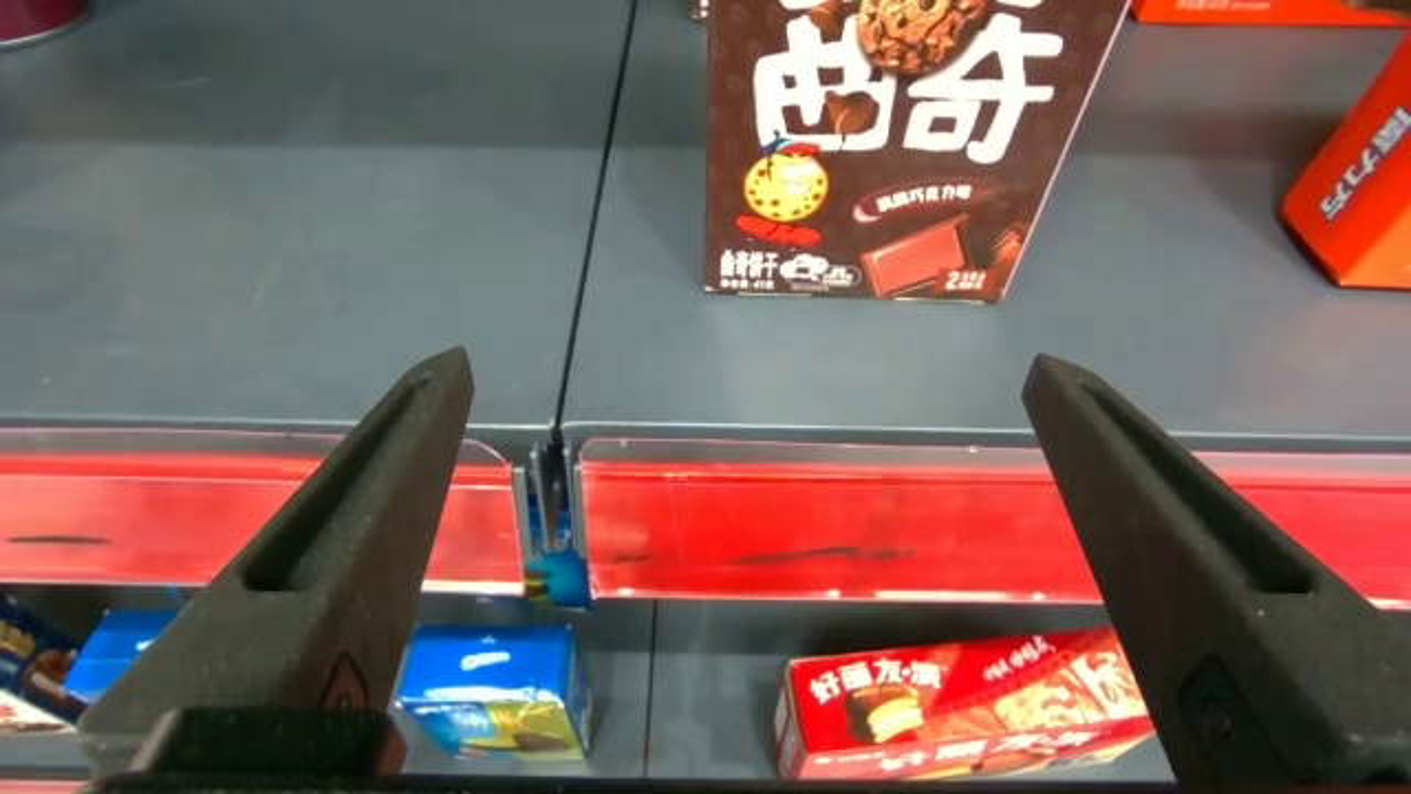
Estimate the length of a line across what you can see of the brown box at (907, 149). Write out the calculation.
Actual span: about 10.8 cm
Edge pixels: (707, 147), (1066, 151)
Span in pixels = sqrt((1066 - 707)^2 + (151 - 147)^2) = 359 px
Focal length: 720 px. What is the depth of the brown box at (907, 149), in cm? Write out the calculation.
Distance from the camera = focal length * actual span / span in pixels = 720 * 10.8 / 359 = 21.7 cm
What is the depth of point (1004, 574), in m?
0.234
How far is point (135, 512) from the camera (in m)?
0.223
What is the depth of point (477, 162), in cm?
28.6
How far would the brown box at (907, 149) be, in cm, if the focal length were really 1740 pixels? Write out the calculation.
Distance from the camera = focal length * actual span / span in pixels = 1740 * 10.8 / 359 = 52.3 cm
